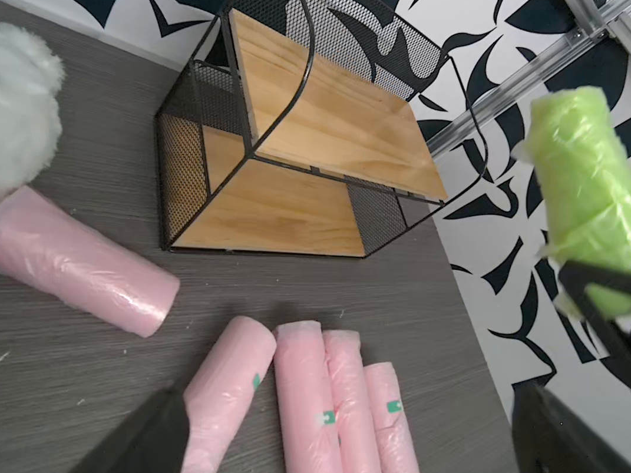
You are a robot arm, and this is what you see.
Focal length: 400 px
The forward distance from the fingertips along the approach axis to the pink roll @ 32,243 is 16.8 centimeters.
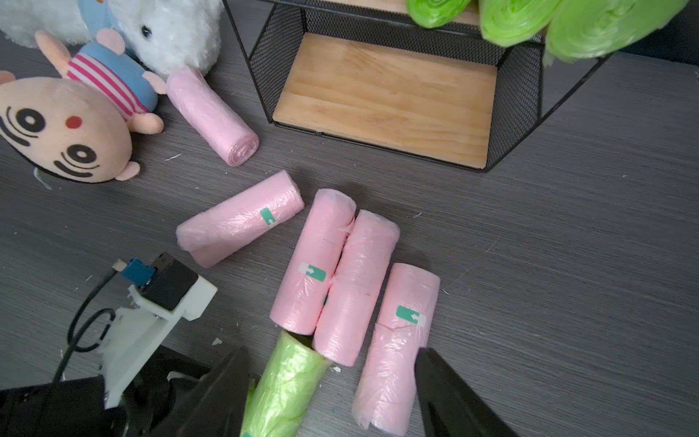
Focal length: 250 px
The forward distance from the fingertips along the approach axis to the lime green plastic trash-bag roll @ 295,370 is 7.8 centimeters.
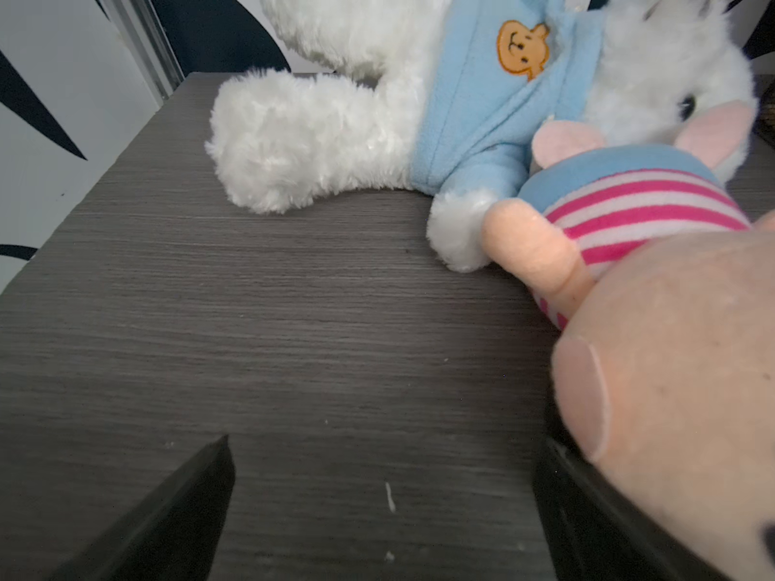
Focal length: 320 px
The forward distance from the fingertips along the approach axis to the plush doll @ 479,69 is 13.0 centimeters.
